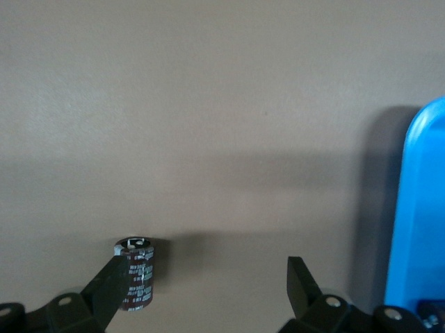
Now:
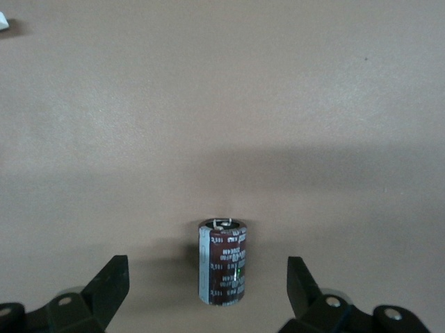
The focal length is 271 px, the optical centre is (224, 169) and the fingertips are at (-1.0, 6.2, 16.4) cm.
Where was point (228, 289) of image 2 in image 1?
[134, 297]
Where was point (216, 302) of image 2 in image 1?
[125, 308]
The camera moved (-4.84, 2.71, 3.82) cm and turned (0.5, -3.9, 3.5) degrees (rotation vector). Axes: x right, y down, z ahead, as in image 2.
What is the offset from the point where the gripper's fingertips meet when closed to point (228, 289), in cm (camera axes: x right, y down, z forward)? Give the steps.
In image 1: (134, 297)
Lens distortion: small
Corrected for the turn = (134, 297) rotated by (-0.5, 3.9, -3.5) degrees = (162, 302)
Shift in x = 162 - 228 = -66 px
Pixels from centre = 162 - 224 = -62 px
Depth = (focal length * move right - pixels from centre * move ahead) / shift = (271 * (-4.84) - (-62) * 3.82) / (-66) = (-1311.64 - (-236.84)) / (-66) = -1074.8 / (-66) = 16.3 cm
Right of the camera = (x - centre x) * depth / focal length = (228 - 224) * 16.3 / 271 = 0.2 cm
Down from the camera = (y - centre y) * depth / focal length = (289 - 169) * 16.3 / 271 = 7.2 cm
From the fingertips = (right, down, depth) - fingertips = (0.2, 7.2, 16.3) - (-1.0, 6.2, 16.4) = (1.2, 1.0, -0.1) cm
Would closing now pinch that exact spot? maybe
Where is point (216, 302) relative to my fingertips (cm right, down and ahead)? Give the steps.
In image 1: (125, 308)
Lens distortion: small
Corrected for the turn = (125, 308) rotated by (-0.5, 3.9, -3.5) degrees = (154, 313)
Shift in x = 154 - 216 = -62 px
Pixels from centre = 154 - 224 = -70 px
Depth = (focal length * move right - pixels from centre * move ahead) / shift = (271 * (-4.84) - (-70) * 3.82) / (-62) = (-1311.64 - (-267.4)) / (-62) = -1044.24 / (-62) = 16.8 cm
Right of the camera ≈ -0.5 cm
Down from the camera ≈ 8.4 cm
From the fingertips = (right, down, depth) - fingertips = (-0.5, 8.4, 16.8) - (-1.0, 6.2, 16.4) = (0.5, 2.2, 0.4) cm
Would closing now pinch that exact spot? no
